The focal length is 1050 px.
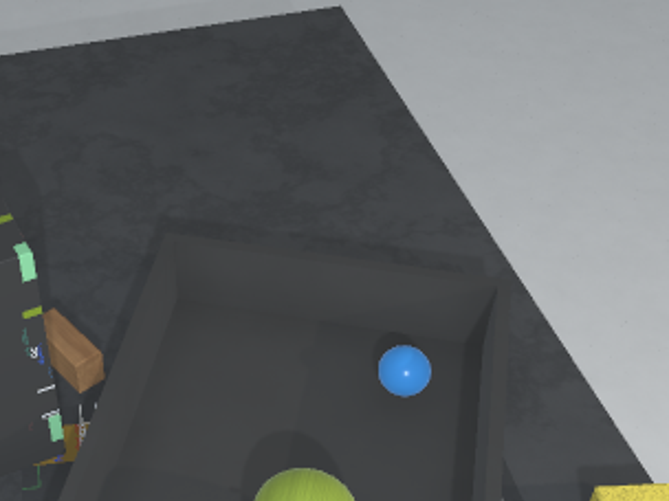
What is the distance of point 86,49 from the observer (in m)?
1.33

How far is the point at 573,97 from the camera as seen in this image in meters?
2.84

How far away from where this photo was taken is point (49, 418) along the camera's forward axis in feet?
2.64

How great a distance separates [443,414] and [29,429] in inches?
13.56

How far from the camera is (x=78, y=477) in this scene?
2.417 feet

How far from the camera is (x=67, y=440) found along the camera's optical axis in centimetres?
85.3

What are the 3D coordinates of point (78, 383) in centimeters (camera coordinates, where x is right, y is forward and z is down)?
(-22.1, 88.3, 11.6)

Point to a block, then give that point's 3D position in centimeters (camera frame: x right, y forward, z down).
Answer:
(73, 352), at (-22.4, 87.9, 8.8)

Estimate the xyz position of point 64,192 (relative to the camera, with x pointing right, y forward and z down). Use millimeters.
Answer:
(-290, 1105, -64)

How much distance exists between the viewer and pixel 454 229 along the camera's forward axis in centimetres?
109.6

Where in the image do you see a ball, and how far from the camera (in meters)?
[403, 370], 0.891 meters

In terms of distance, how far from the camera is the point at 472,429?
2.945 feet

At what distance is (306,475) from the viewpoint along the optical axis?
0.75m
